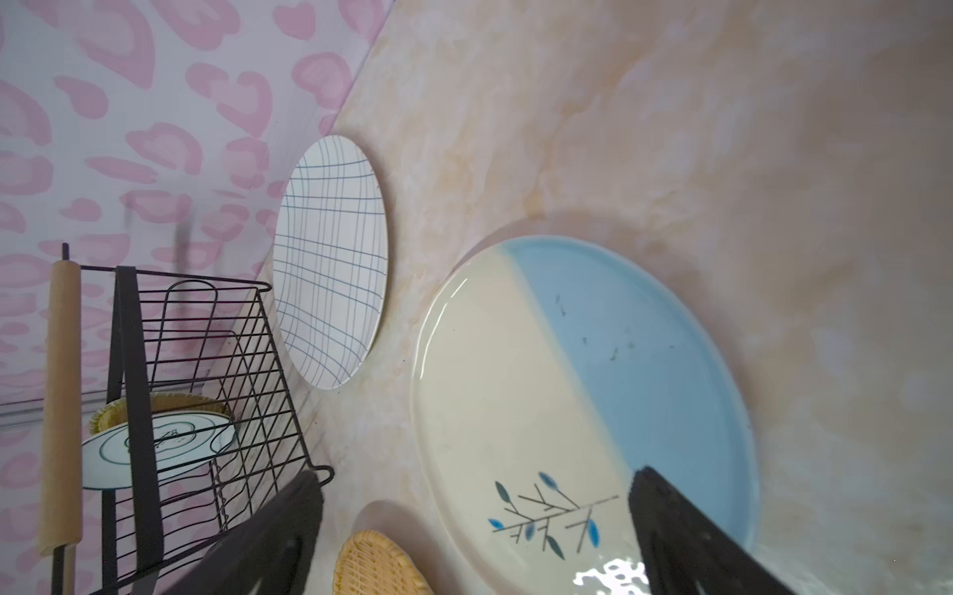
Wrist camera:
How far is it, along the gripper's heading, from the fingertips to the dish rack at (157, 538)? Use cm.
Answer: 9.0 cm ahead.
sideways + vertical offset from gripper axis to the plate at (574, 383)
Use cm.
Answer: In gripper coordinates, pointing the fingers straight at the plate at (574, 383) calls for a shift of 5.9 cm right and 3.8 cm down.
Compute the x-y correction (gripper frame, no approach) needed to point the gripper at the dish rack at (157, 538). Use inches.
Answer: The gripper should go 9.4 in left and 7.0 in down.
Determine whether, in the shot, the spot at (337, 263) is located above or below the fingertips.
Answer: The spot at (337, 263) appears above the fingertips in the shot.
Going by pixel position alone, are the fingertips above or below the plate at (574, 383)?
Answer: In the frame, the fingertips are below the plate at (574, 383).
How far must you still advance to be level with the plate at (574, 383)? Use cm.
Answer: 8.7 cm from the fingertips.
